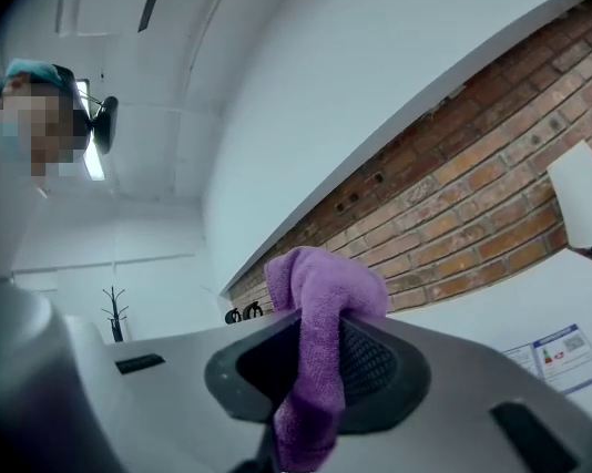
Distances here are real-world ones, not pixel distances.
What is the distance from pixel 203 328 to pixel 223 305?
442 mm

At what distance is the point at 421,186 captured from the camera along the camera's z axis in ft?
1.291

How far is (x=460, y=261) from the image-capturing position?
324 mm

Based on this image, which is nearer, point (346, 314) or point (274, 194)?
point (346, 314)

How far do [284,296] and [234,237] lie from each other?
1.321 meters

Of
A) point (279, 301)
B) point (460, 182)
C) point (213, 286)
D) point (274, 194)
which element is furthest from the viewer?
point (213, 286)

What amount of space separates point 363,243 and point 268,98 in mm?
926

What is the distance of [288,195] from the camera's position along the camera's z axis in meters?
0.686

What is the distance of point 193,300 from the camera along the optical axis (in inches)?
87.81

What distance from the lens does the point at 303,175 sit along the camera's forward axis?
60.3 cm

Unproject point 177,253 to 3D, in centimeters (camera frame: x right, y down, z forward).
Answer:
(-183.8, 27.0, 238.6)

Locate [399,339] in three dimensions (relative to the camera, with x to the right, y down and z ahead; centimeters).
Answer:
(4.4, 4.7, 5.9)

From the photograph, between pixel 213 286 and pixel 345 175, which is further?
pixel 213 286

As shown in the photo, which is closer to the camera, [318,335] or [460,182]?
[318,335]

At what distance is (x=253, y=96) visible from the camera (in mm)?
945

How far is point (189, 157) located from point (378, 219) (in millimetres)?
2525

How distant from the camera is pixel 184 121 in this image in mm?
1516

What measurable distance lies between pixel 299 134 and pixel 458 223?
625 millimetres

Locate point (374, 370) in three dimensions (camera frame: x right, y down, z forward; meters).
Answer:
(0.035, 0.065, 0.063)

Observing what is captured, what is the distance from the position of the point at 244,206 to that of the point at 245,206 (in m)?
0.023

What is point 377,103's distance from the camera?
334 mm

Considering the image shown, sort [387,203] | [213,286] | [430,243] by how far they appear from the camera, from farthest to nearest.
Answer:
[213,286], [387,203], [430,243]

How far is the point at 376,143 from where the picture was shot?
16.05 inches
